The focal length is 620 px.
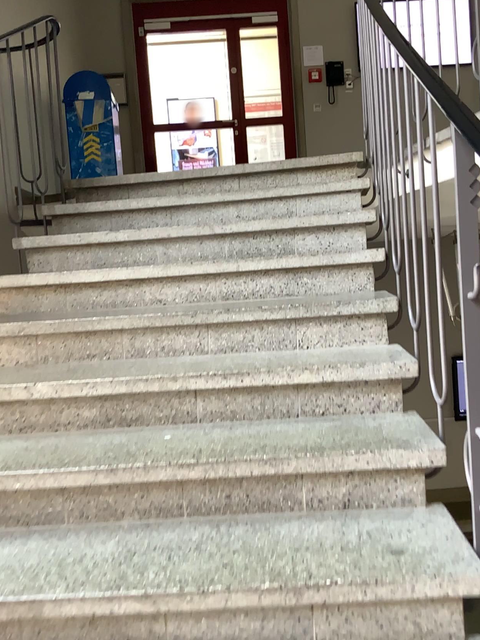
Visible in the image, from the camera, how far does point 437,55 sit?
260cm

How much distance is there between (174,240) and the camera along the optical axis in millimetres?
2656

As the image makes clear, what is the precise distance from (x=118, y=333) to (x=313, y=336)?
69cm

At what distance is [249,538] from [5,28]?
3465 mm

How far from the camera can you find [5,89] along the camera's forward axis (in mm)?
2988

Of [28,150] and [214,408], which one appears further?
[28,150]

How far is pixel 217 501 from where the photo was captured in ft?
5.13

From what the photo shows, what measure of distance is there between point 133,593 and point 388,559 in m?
0.53

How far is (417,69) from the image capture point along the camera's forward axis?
3.66 ft

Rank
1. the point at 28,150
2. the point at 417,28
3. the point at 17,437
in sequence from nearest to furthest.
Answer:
the point at 17,437
the point at 417,28
the point at 28,150

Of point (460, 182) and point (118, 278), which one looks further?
point (118, 278)

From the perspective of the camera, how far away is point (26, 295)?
2.53m

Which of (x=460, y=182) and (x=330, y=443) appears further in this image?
(x=330, y=443)

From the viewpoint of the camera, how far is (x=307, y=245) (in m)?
2.54

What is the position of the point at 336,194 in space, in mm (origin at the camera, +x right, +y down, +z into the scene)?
(467, -612, 2979)

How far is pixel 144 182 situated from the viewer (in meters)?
3.16

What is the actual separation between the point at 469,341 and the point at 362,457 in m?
0.42

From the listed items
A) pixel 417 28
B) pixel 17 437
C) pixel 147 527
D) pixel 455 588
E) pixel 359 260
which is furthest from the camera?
pixel 417 28

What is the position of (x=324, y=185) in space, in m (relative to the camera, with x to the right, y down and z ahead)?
(0.42, -0.67, 3.06)

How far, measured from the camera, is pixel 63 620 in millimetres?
1298

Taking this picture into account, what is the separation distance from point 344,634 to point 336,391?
28.9 inches

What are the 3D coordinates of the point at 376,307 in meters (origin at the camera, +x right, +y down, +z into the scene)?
(0.48, -0.04, 2.13)

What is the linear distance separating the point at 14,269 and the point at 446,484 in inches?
92.6
